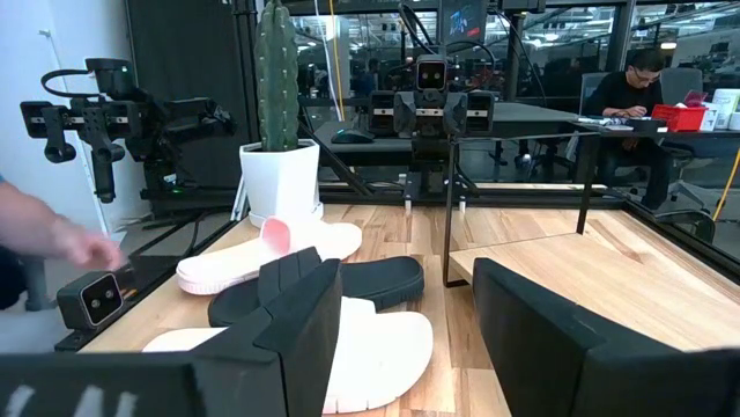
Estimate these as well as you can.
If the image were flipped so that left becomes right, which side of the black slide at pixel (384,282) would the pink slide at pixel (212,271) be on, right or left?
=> Right.
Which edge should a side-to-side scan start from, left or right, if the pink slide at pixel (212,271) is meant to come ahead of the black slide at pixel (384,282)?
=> Left.
